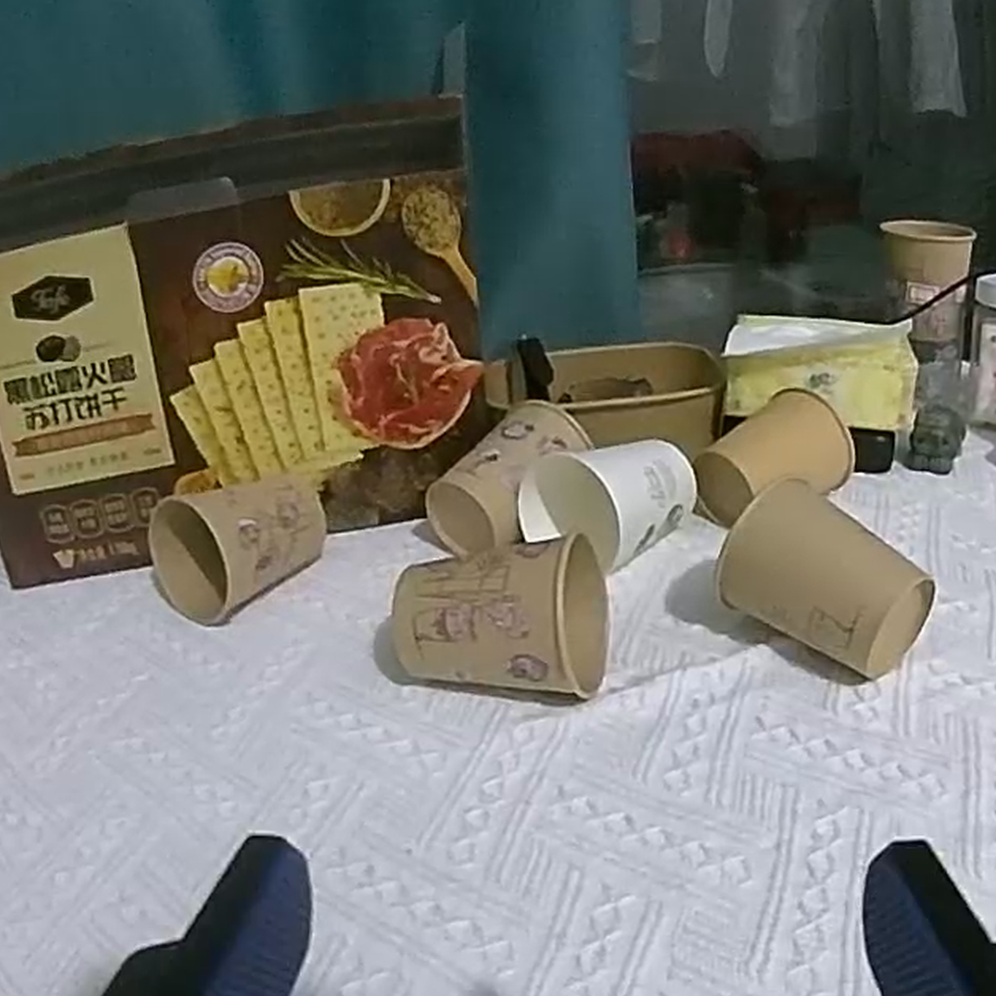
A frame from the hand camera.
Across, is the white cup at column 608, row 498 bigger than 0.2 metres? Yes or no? no
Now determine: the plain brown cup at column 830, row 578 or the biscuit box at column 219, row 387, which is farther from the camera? the biscuit box
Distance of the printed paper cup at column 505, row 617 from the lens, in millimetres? 407 millimetres
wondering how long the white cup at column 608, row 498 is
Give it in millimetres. 100 millimetres
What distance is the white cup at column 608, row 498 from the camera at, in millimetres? 491 millimetres
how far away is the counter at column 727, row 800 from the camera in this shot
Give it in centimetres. 37.5 centimetres
